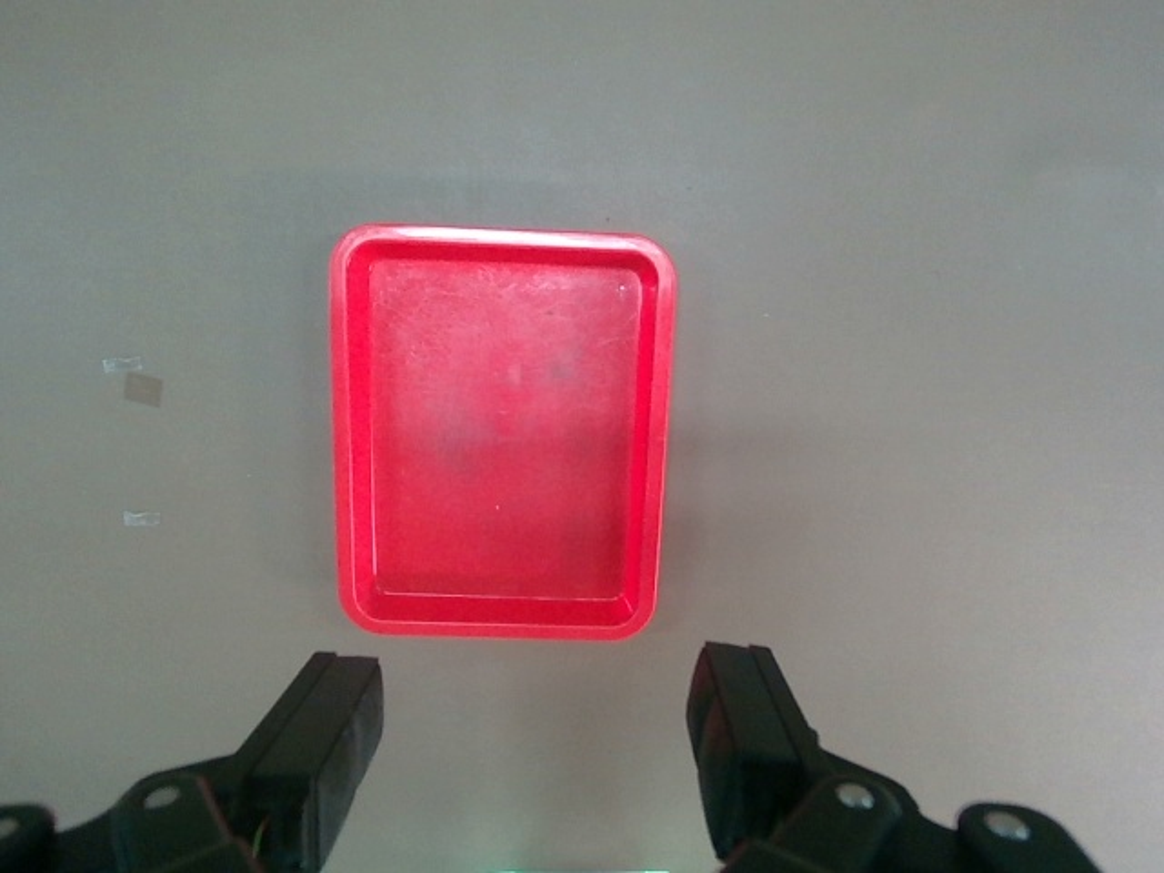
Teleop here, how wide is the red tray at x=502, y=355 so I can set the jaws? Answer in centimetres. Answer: Approx. 26.2 cm.
